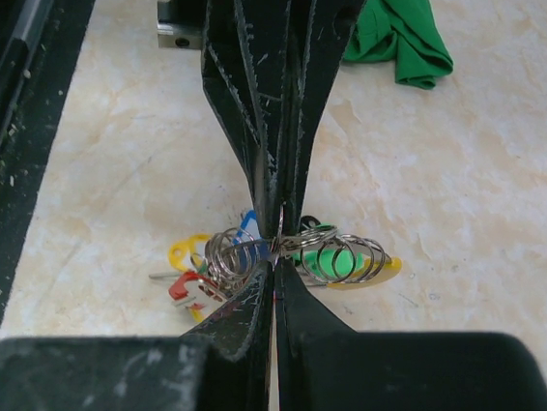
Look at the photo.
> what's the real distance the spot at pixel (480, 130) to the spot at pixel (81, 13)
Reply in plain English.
Looks like 16.9 inches.
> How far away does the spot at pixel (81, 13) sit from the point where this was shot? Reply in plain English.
That's 14.5 inches.
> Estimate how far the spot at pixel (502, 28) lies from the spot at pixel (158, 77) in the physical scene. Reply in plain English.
18.8 inches or so.
